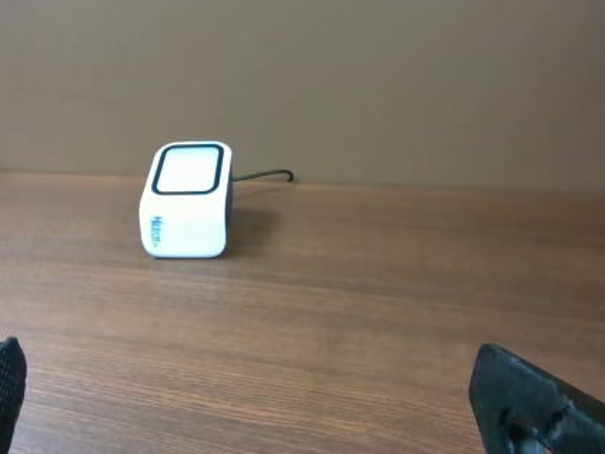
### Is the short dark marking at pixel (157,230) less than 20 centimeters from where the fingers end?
No

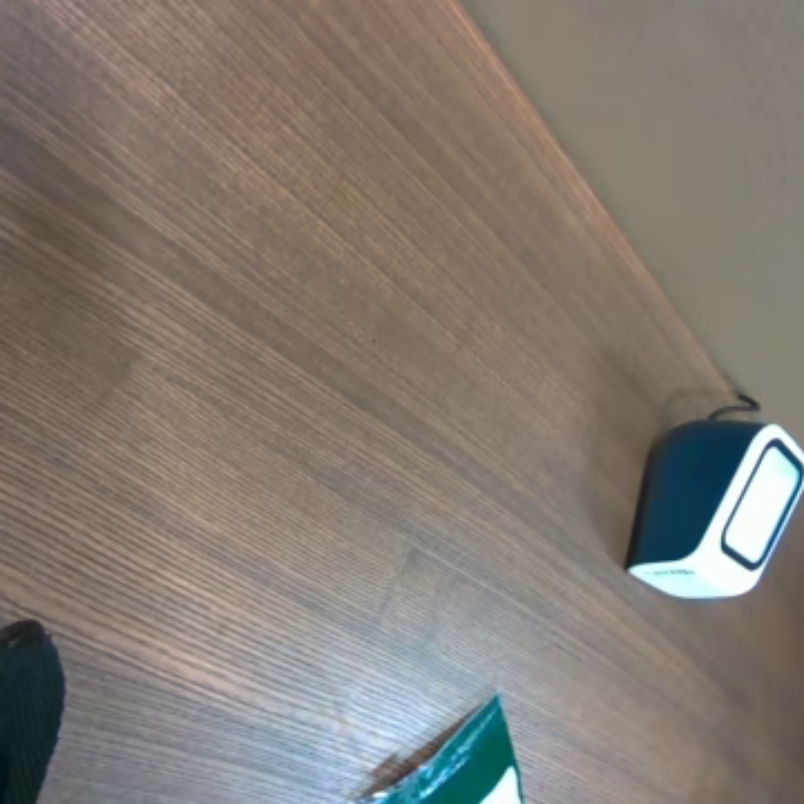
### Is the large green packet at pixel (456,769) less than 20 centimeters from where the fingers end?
No

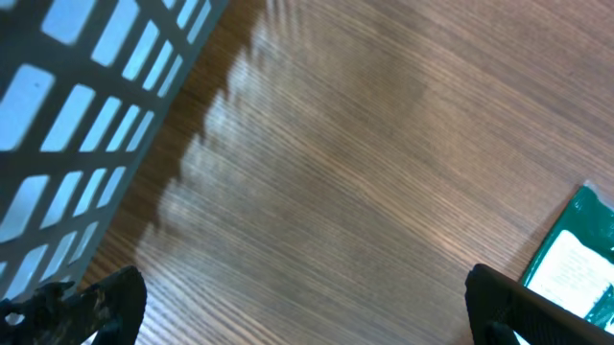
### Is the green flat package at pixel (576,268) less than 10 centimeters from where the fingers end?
No

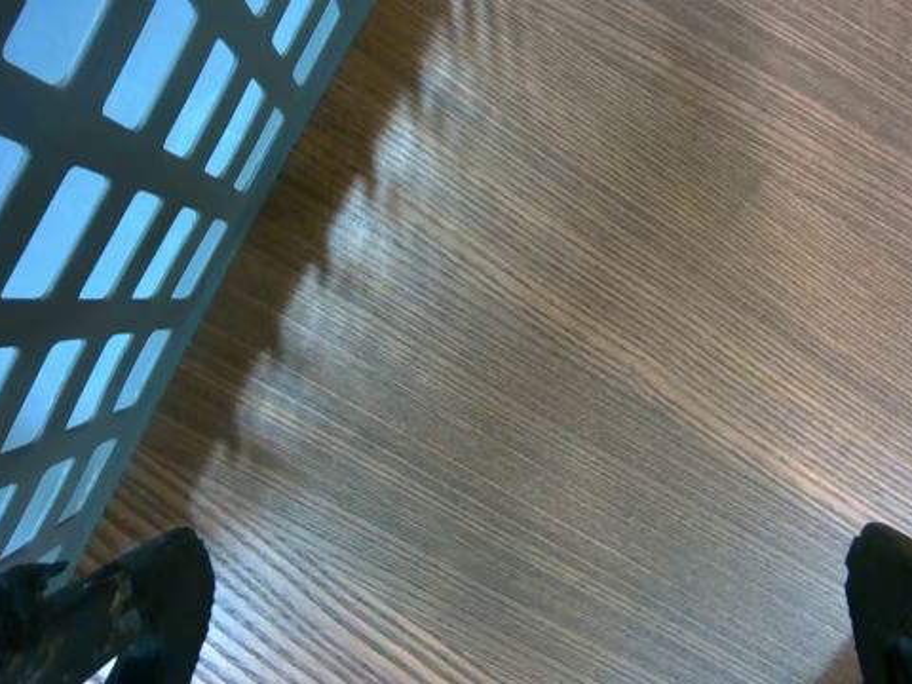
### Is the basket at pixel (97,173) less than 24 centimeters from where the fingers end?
Yes

